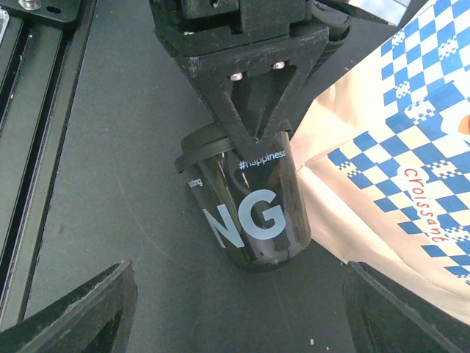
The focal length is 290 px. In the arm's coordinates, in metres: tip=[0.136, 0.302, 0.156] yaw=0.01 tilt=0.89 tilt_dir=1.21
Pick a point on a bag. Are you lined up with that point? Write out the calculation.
Bag: at (380, 143)
Spot straight below the gripper: (163, 280)
Offset right in the picture: about 0.092 m
Offset up in the picture: about 0.072 m
Picture right, in the arm's axes = (cos(yaw), sin(yaw)) = (cos(0.01), sin(0.01)) = (1.000, 0.010)
Picture up, in the arm's axes = (-sin(yaw), cos(yaw)) = (-0.010, 1.000)
Move = offset right * picture right + offset up * picture up = 0.092 * (1.000, 0.010) + 0.072 * (-0.010, 1.000) = (0.091, 0.073) m
Goal = tip + move = (0.136, 0.302) + (0.091, 0.073) = (0.227, 0.375) m
Length of the move = sqrt(0.091^2 + 0.073^2) = 0.117 m
Lined up (within 0.02 m)? 0.117 >= 0.02, so no
